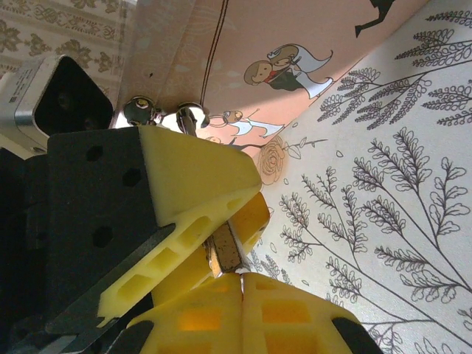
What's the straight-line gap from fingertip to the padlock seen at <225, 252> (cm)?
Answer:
I estimate 1.3 cm.
